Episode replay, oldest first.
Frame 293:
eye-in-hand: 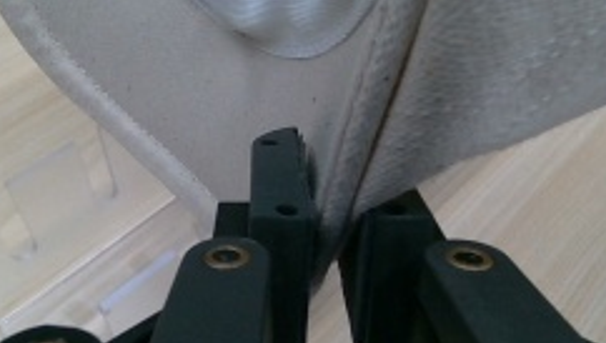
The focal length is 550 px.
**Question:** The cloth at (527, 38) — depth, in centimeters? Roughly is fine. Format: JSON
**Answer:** {"estimate_cm": 7}

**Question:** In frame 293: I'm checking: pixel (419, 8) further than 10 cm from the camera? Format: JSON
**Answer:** {"estimate": false}

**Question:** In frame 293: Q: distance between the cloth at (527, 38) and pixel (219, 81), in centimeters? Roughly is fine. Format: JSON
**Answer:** {"estimate_cm": 10}

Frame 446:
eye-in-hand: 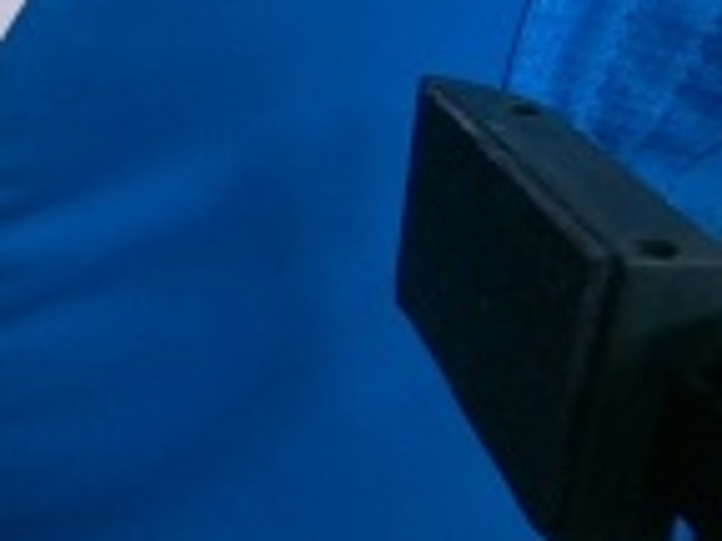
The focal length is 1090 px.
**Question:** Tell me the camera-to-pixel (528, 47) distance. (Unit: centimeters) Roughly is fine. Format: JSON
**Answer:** {"estimate_cm": 15}

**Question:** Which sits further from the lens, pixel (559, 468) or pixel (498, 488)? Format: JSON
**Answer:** {"estimate": "pixel (498, 488)"}

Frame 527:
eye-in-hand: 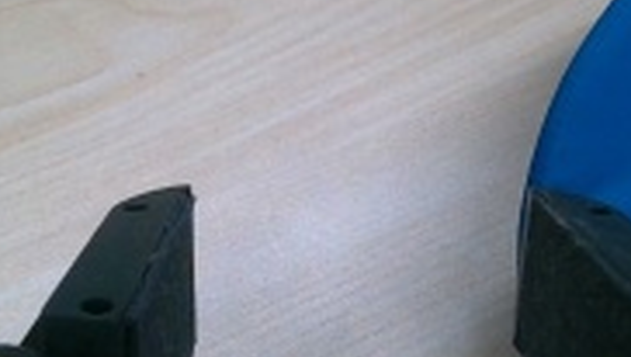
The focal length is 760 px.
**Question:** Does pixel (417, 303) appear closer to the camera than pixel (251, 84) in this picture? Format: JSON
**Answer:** {"estimate": true}

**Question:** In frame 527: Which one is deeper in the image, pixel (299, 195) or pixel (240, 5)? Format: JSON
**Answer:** {"estimate": "pixel (240, 5)"}

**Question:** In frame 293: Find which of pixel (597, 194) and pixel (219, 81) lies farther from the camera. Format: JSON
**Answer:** {"estimate": "pixel (597, 194)"}

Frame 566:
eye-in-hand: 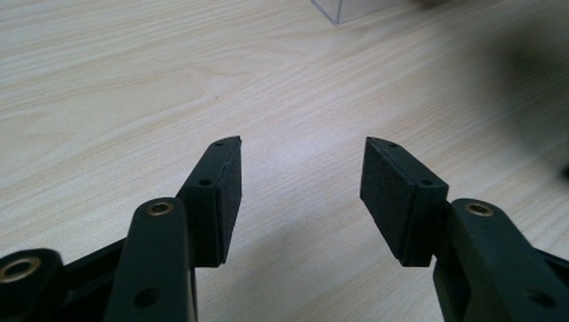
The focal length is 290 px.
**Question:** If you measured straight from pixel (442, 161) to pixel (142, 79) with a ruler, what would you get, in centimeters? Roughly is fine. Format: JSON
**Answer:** {"estimate_cm": 18}

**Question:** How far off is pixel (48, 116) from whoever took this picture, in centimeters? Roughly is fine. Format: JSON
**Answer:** {"estimate_cm": 16}

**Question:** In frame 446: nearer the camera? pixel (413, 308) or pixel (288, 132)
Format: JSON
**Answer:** {"estimate": "pixel (413, 308)"}

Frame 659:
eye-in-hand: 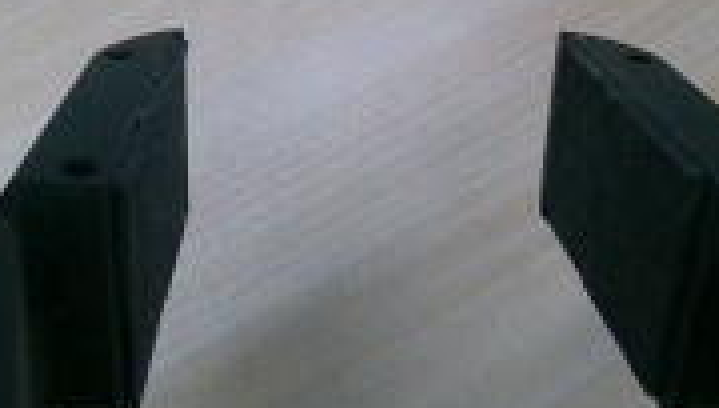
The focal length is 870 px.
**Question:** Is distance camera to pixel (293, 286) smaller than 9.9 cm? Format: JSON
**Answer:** {"estimate": false}

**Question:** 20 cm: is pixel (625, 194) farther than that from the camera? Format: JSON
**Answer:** {"estimate": false}

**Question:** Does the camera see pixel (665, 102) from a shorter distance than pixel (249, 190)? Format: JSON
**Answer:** {"estimate": true}

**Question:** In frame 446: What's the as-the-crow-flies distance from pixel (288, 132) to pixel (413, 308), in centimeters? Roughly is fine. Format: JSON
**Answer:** {"estimate_cm": 3}

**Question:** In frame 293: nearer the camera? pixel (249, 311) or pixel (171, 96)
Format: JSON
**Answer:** {"estimate": "pixel (249, 311)"}

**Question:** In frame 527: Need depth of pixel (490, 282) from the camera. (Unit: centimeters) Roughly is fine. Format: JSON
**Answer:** {"estimate_cm": 15}

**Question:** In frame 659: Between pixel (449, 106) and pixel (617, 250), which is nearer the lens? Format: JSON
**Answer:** {"estimate": "pixel (617, 250)"}

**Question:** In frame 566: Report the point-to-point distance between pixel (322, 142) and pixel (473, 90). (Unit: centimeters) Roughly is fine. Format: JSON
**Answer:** {"estimate_cm": 11}

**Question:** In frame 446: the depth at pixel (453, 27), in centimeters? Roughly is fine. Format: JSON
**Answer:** {"estimate_cm": 15}

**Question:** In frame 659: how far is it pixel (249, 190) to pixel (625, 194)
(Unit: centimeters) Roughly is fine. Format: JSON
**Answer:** {"estimate_cm": 7}

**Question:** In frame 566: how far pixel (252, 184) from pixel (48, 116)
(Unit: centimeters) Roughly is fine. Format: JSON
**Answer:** {"estimate_cm": 12}

